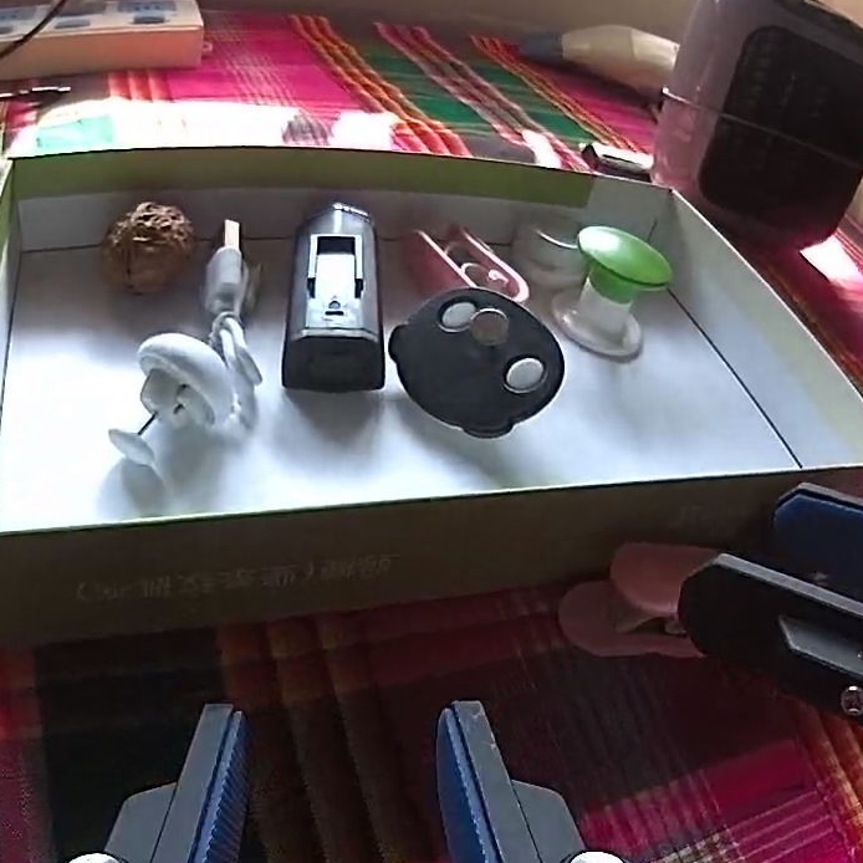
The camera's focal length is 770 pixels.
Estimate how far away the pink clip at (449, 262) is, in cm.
24.0
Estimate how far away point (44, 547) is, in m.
0.120
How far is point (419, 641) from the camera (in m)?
0.160
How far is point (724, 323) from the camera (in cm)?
24.7
